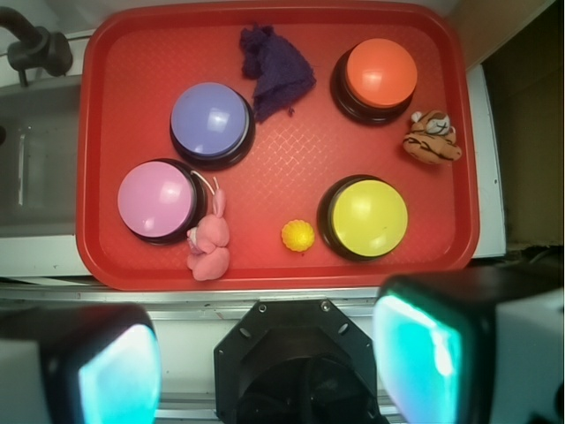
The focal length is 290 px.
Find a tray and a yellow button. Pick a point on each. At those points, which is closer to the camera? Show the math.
Tray: pixel (147, 53), depth: about 30.3 cm
Yellow button: pixel (369, 216), depth: about 25.9 cm
Comparison: 25.9 < 30.3
Answer: yellow button
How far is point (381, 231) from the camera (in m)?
0.26
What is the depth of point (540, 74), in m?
0.26
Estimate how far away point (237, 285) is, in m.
0.28
